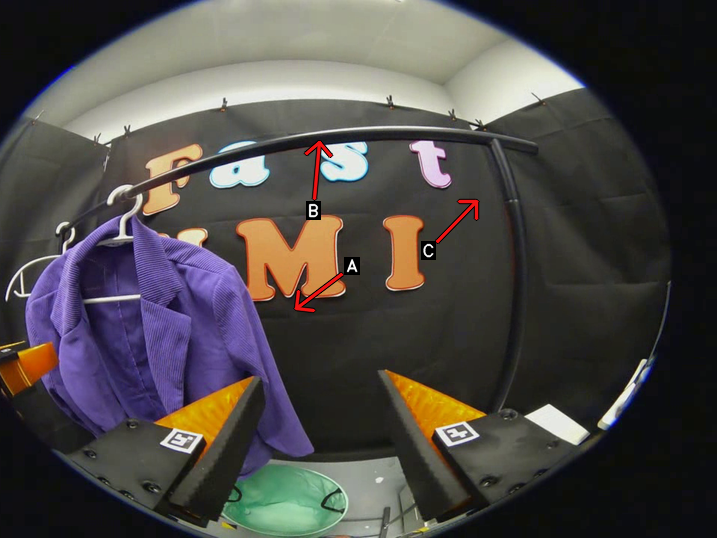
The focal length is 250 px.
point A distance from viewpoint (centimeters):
81
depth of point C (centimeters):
99
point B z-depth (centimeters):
22
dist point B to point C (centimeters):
100
